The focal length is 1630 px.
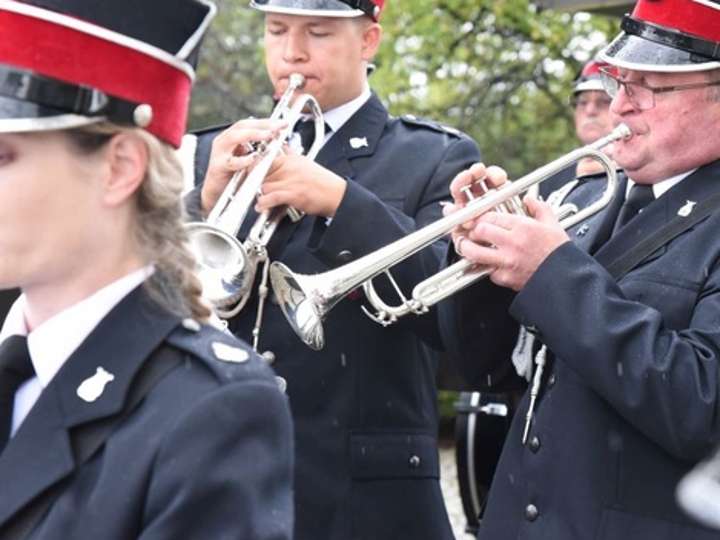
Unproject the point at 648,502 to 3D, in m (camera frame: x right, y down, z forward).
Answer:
(0.60, 0.49, 3.39)

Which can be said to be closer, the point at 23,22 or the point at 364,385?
the point at 23,22

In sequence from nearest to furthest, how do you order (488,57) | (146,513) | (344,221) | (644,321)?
1. (146,513)
2. (644,321)
3. (344,221)
4. (488,57)

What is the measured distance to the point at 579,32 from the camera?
1499cm

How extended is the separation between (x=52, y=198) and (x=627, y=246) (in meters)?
1.79

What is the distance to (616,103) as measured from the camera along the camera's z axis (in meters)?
3.75

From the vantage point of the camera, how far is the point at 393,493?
4.10 m

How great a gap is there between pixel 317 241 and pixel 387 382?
15.9 inches

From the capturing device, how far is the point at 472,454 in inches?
257

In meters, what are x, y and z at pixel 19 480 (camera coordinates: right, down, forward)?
(-0.45, 0.28, 2.18)

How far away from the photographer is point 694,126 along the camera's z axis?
12.0ft

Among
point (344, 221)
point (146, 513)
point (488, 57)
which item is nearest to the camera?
point (146, 513)

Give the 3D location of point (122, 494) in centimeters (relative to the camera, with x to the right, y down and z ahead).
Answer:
(-31, 29, 213)

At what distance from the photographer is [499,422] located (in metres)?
6.41

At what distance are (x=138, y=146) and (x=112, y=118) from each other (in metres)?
0.07

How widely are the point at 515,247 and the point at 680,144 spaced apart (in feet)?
1.53

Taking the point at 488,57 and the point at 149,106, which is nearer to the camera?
the point at 149,106

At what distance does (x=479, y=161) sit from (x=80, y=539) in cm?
233

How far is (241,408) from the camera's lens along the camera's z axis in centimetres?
218

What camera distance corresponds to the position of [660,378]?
10.7ft

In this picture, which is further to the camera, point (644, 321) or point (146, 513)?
point (644, 321)

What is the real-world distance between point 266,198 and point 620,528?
1.23 metres

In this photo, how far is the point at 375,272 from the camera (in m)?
3.94
